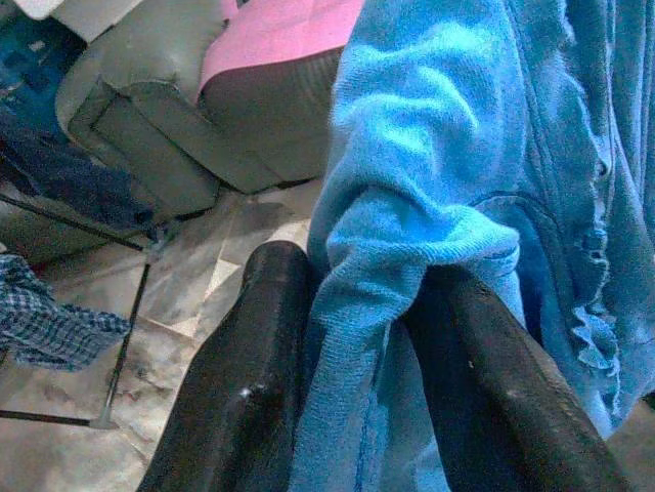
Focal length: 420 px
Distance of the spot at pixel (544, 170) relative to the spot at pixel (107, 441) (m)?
1.238 m

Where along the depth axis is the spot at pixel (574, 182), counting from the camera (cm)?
11.0 cm

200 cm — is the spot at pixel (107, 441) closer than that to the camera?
yes

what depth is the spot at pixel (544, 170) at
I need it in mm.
109 mm

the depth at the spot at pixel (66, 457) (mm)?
1067 mm

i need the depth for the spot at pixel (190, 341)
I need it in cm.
111.3 cm

